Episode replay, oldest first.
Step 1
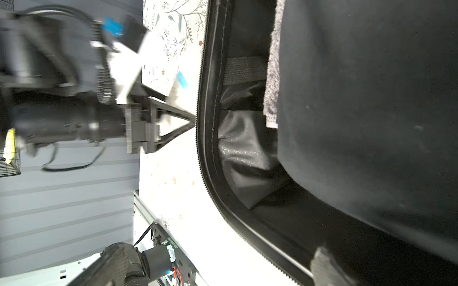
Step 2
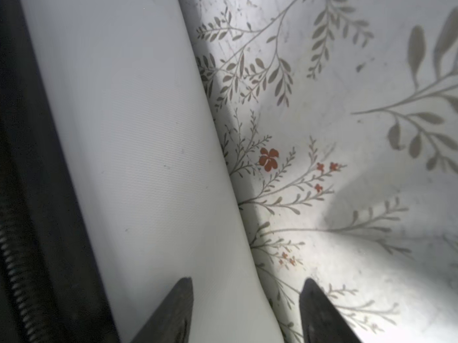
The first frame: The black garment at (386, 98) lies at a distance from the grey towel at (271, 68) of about 10.0 cm.
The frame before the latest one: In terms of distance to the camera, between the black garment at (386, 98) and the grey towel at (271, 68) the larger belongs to the grey towel.
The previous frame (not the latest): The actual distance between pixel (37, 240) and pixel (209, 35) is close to 71.3 cm.
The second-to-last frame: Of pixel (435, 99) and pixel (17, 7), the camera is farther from pixel (17, 7).
